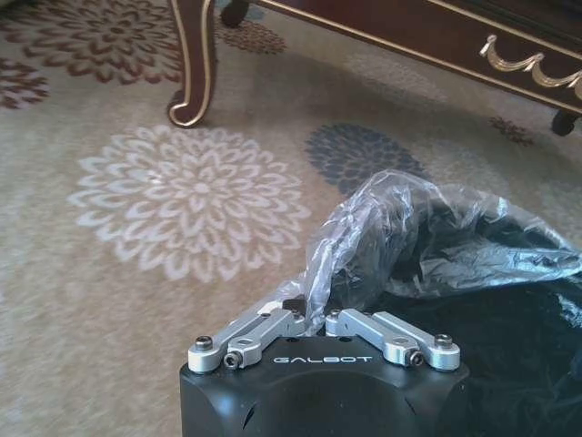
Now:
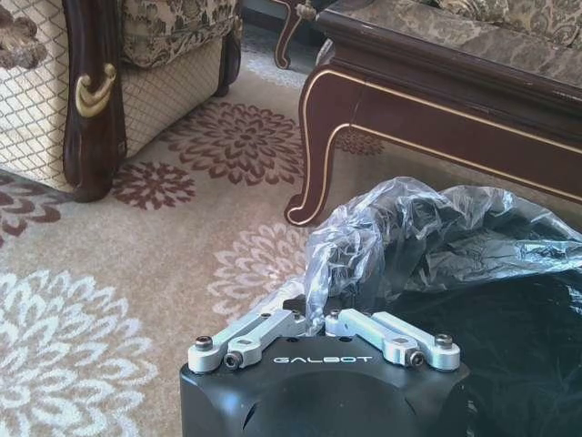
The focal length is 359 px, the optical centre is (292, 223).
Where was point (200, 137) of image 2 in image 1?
[53, 28]
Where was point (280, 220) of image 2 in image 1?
[163, 122]
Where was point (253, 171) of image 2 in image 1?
[128, 69]
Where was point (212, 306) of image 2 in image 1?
[75, 218]
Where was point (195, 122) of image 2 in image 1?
[45, 9]
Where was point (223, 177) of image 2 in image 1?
[87, 75]
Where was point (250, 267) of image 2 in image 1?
[125, 173]
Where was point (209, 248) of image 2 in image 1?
[70, 155]
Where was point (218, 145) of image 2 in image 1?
[79, 38]
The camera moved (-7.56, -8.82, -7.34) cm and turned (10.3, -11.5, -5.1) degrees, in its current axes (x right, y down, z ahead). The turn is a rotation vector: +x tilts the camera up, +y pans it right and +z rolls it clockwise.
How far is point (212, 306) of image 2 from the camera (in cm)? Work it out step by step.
Match in image 1: (75, 218)
Lens distortion: small
Corrected for the turn = (75, 218) rotated by (-10.3, 11.5, 5.1) degrees = (161, 266)
Shift in x = 161 - 212 = -51 px
Pixels from centre = 161 - 292 = -131 px
Depth = (focal length * move right - pixels from centre * move ahead) / shift = (359 * (-7.56) - (-131) * (-7.34)) / (-51) = (-2714.04 - 961.54) / (-51) = -3675.58 / (-51) = 72.1 cm
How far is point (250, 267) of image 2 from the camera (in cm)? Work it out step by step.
Match in image 1: (125, 173)
Lens distortion: small
Corrected for the turn = (125, 173) rotated by (-10.3, 11.5, 5.1) degrees = (209, 229)
Shift in x = 209 - 250 = -41 px
Pixels from centre = 209 - 292 = -83 px
Depth = (focal length * move right - pixels from centre * move ahead) / shift = (359 * (-7.56) - (-83) * (-7.34)) / (-41) = (-2714.04 - 609.22) / (-41) = -3323.26 / (-41) = 81.1 cm
